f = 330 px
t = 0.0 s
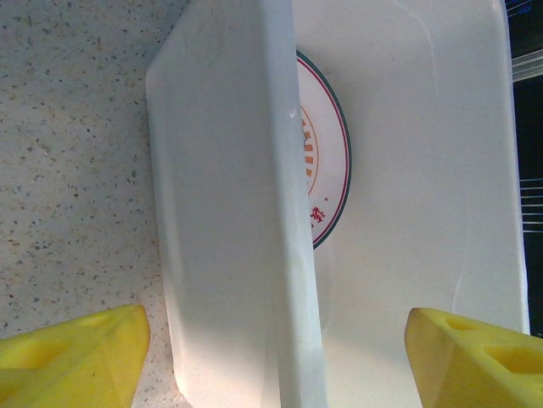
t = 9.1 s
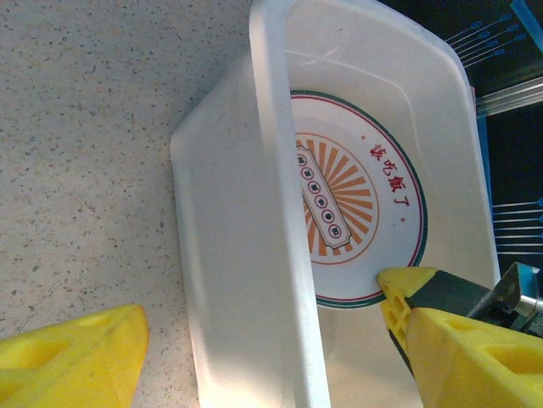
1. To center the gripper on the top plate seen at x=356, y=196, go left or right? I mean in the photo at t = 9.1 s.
Right.
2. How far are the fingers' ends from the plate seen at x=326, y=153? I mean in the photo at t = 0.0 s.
238 mm.
